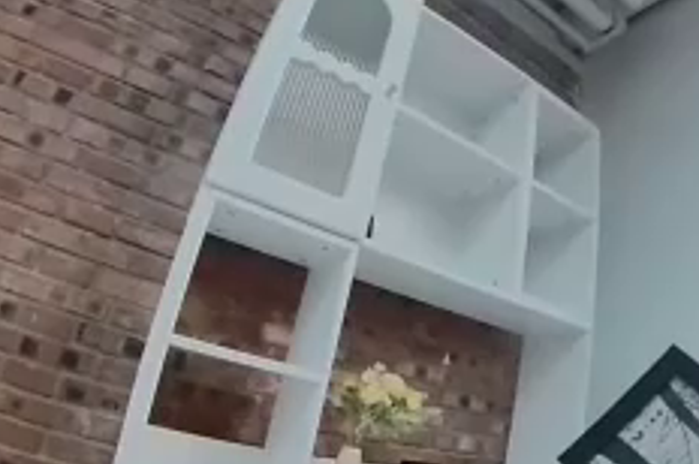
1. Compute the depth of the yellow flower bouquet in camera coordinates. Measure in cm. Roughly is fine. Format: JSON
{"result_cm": 92}
